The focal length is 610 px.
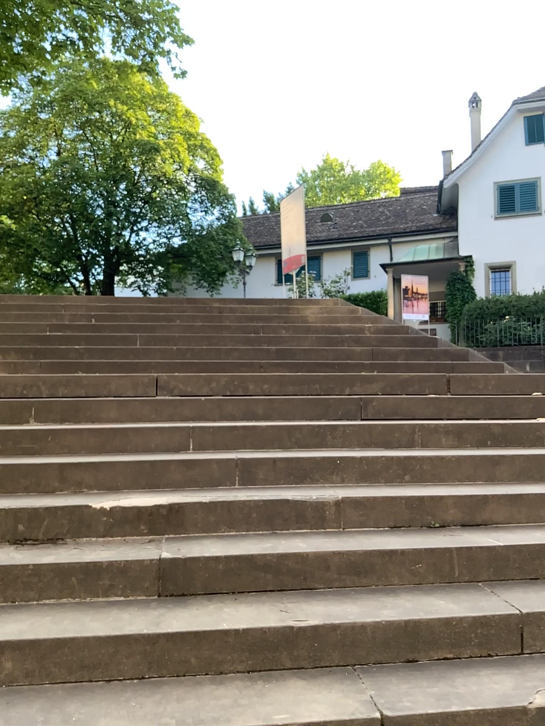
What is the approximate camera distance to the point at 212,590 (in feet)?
7.43

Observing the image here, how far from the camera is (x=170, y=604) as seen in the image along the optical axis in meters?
2.13

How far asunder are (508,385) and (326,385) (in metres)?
1.21

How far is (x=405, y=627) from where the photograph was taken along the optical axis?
203 cm

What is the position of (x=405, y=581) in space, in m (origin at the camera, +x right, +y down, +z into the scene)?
(0.52, 0.87, 2.35)

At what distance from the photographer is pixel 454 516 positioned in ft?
8.91

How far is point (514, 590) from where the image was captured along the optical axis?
2.28m

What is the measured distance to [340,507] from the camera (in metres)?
2.78

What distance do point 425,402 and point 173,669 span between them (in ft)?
7.59

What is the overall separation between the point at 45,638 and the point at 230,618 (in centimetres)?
58

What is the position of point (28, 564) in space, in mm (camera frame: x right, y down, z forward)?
(-922, 795, 2311)

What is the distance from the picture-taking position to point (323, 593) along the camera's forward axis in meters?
2.27

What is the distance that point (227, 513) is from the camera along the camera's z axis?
2.74 m

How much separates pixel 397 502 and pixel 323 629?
3.12 feet

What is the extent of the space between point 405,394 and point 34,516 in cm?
229

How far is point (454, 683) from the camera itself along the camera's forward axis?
1889 mm

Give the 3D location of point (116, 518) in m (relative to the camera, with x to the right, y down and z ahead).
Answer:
(-0.67, 0.71, 2.64)
